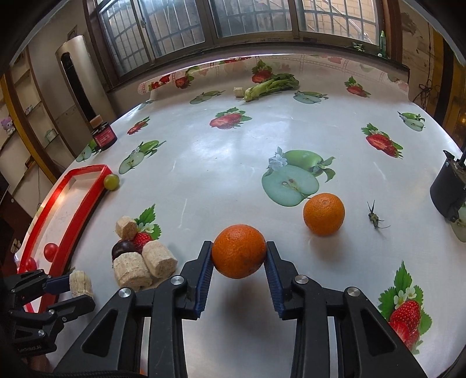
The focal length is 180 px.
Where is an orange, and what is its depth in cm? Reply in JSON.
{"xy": [239, 257], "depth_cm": 9.9}
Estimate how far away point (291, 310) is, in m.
0.06
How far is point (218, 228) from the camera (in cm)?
16.3
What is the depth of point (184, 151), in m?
0.25
